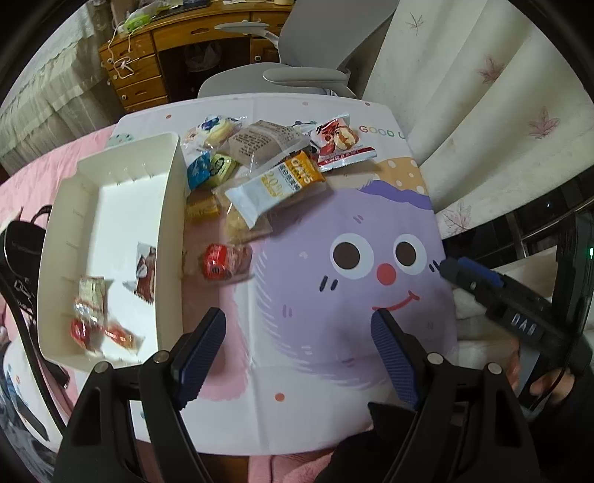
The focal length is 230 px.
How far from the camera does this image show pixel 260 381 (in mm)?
256

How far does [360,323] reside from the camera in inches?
11.46

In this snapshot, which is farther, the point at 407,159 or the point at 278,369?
the point at 407,159

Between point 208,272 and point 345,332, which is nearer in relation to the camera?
point 208,272

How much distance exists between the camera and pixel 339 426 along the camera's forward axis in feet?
0.804

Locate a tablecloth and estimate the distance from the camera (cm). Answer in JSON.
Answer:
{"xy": [334, 353], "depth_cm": 27.6}

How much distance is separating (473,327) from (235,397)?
0.440 meters

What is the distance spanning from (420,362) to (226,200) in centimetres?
28.1

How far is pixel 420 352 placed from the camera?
76 millimetres

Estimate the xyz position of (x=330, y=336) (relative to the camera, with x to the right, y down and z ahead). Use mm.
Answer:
(46, 110, 282)

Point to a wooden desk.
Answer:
(149, 63)

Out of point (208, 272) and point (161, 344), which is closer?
point (161, 344)

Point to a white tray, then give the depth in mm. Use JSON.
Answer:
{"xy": [169, 223], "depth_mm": 236}

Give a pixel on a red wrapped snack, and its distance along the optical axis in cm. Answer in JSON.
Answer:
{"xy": [223, 260], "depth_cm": 26.5}

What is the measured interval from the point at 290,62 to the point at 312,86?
473 millimetres

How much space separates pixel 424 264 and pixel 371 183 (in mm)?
161

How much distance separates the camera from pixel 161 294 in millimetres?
203

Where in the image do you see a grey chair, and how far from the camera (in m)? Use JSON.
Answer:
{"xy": [308, 56], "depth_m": 0.591}

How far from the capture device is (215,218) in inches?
12.18

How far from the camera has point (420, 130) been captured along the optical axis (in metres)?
0.366

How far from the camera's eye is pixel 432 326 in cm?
30.0

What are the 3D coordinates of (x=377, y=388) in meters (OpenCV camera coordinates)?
(0.115, 0.192, 0.266)

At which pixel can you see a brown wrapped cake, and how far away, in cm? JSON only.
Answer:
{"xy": [260, 143], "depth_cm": 28.3}
